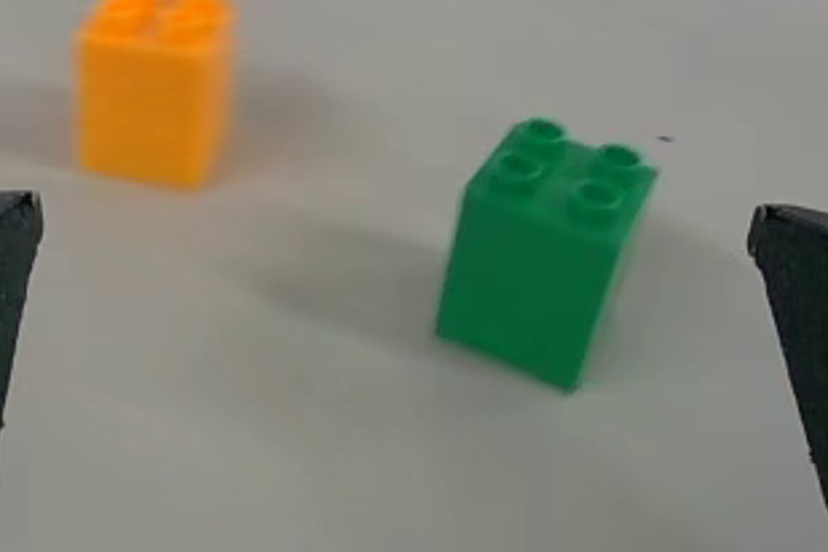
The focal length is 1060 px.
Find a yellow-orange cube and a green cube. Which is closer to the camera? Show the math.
Yellow-orange cube: pixel (156, 46), depth ≈ 24.4 cm
Green cube: pixel (550, 207), depth ≈ 20.3 cm
Compare the depths: 20.3 < 24.4
Closer: green cube
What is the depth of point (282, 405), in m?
0.198
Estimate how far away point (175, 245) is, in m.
0.237
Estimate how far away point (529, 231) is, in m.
0.201
